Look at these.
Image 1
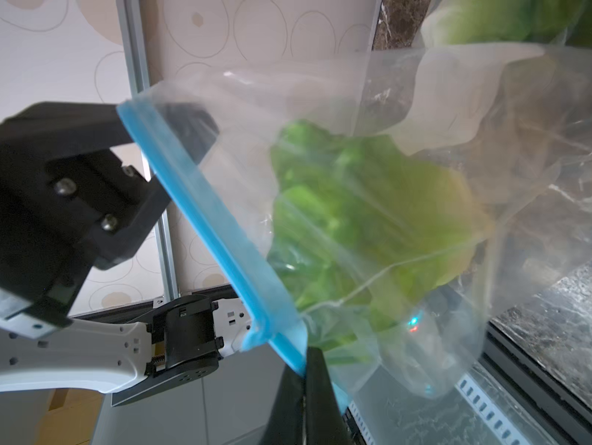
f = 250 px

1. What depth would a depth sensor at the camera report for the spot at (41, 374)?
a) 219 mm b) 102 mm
a) 219 mm
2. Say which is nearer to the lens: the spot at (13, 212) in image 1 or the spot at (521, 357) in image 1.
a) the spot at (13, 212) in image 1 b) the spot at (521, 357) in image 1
a) the spot at (13, 212) in image 1
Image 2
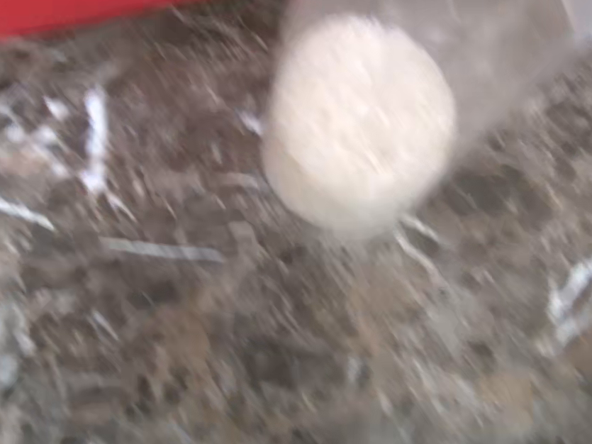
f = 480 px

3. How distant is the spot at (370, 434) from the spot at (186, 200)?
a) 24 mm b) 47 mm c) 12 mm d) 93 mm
d) 93 mm
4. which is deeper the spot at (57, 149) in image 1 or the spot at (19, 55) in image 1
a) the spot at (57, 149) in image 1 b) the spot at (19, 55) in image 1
b) the spot at (19, 55) in image 1
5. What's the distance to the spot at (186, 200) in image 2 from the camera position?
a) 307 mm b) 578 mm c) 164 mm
c) 164 mm
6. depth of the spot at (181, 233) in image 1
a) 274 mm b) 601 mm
b) 601 mm
